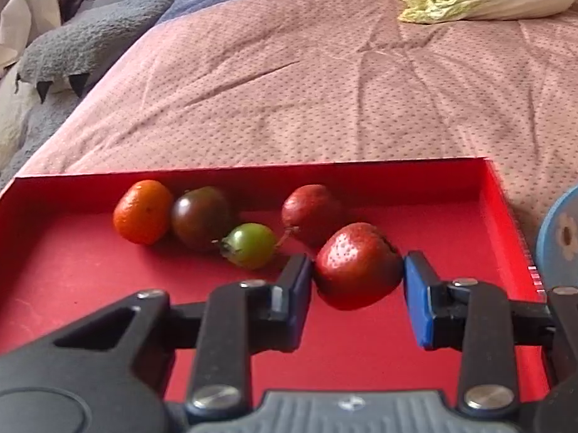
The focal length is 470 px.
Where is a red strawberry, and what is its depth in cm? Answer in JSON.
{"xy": [357, 263], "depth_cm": 13.8}
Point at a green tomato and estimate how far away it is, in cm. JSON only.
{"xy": [250, 246], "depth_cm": 24.0}
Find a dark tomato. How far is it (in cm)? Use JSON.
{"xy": [200, 218], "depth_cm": 24.9}
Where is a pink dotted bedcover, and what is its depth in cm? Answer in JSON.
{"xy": [409, 90], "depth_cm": 38.8}
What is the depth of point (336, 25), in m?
0.498
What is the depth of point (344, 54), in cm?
44.3
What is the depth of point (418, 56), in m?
0.439
